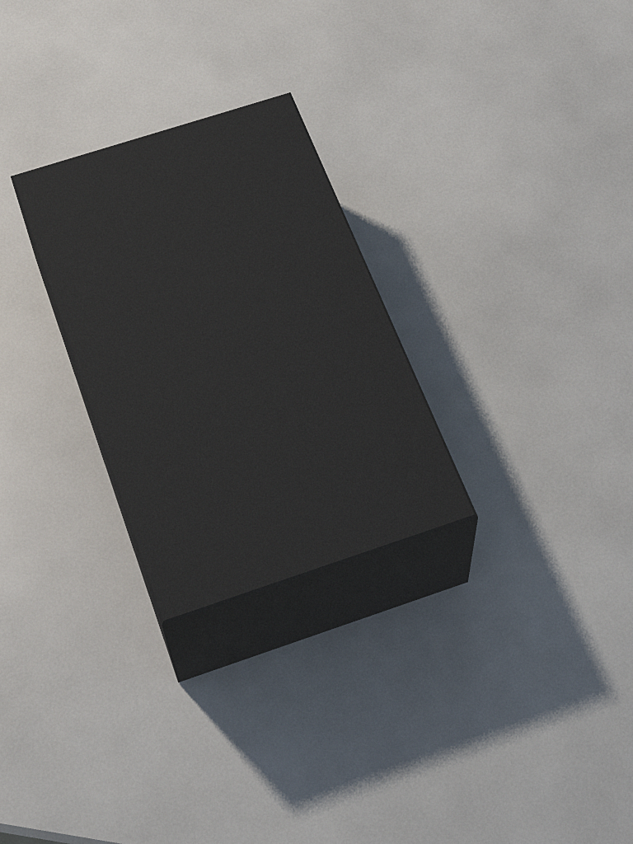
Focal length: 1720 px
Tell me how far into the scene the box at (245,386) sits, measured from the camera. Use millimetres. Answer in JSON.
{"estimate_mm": 488}
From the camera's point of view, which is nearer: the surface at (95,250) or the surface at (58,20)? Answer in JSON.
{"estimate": "surface at (95,250)"}
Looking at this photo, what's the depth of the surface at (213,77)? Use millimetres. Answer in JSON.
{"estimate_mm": 600}
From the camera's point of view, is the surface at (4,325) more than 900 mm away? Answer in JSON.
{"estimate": false}
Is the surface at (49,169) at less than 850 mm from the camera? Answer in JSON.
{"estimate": true}
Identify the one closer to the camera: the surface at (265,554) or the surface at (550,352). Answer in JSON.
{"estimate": "surface at (265,554)"}
